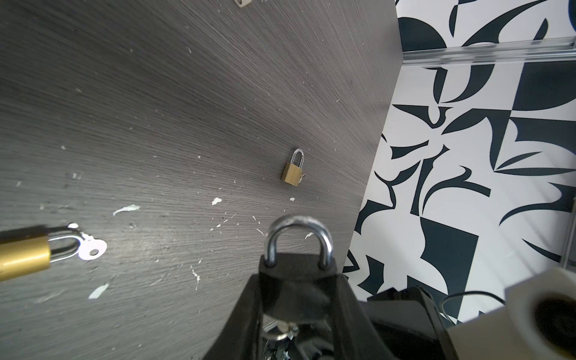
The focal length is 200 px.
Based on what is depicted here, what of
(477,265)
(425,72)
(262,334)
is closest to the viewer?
(262,334)

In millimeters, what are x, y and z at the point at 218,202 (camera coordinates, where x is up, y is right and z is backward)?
(-31, -84, -218)

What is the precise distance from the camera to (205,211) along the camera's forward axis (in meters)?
0.208

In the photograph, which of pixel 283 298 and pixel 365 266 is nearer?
pixel 283 298

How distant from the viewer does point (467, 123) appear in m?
0.585

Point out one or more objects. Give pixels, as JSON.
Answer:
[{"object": "padlock", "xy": [296, 232]}]

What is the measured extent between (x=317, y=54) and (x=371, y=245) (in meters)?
0.570

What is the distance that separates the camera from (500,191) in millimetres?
517

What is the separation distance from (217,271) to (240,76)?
20.7 cm

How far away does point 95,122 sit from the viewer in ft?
0.430

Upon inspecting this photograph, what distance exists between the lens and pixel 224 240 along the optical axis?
235 mm

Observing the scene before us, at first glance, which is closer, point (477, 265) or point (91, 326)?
point (91, 326)

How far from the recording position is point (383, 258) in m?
0.630

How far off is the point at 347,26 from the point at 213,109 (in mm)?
292

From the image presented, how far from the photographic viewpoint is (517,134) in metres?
0.521

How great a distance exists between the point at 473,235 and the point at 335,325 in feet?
2.128

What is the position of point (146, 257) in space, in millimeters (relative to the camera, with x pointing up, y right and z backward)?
(-69, -129, -173)

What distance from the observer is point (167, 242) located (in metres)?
0.184
